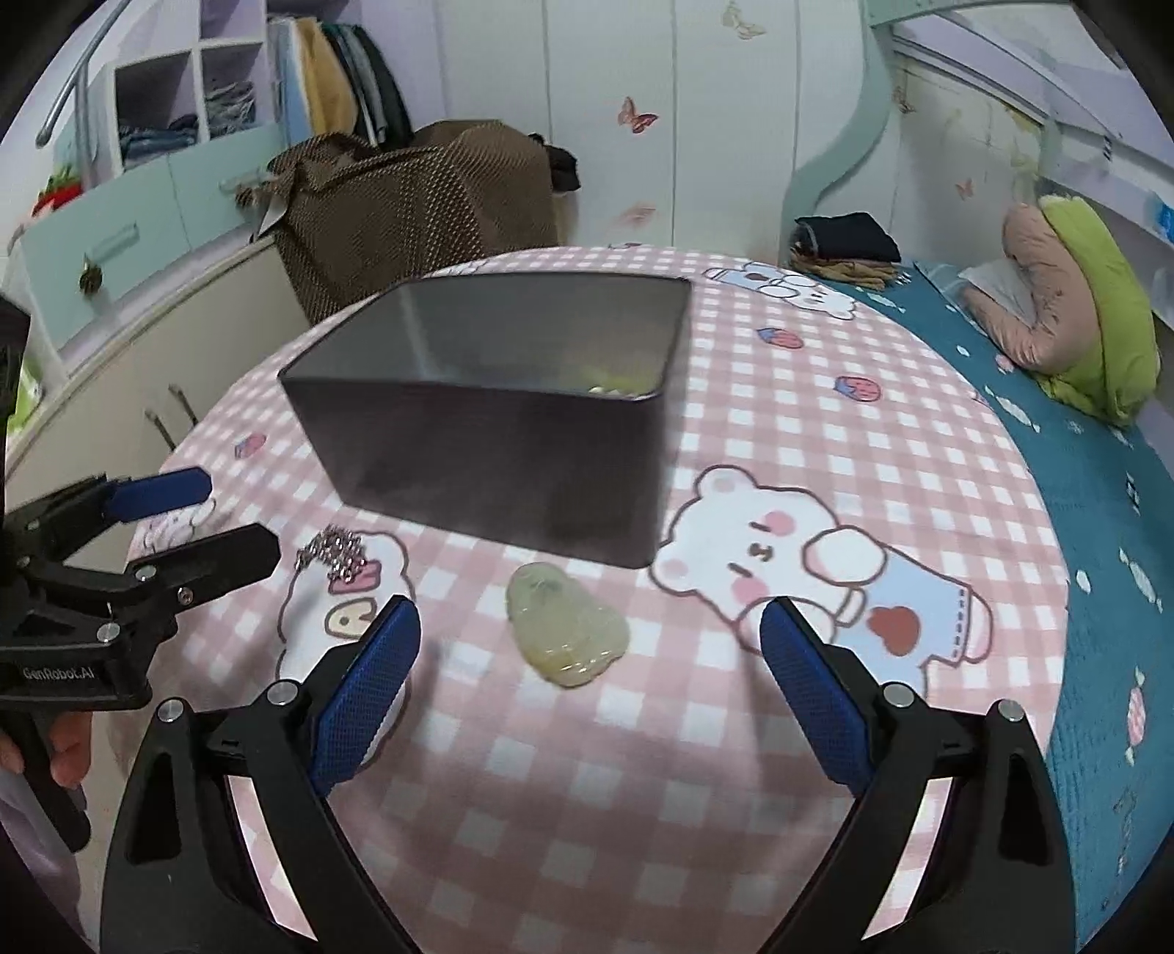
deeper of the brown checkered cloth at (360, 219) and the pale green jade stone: The brown checkered cloth
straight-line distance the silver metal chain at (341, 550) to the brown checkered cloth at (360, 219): 838 millimeters
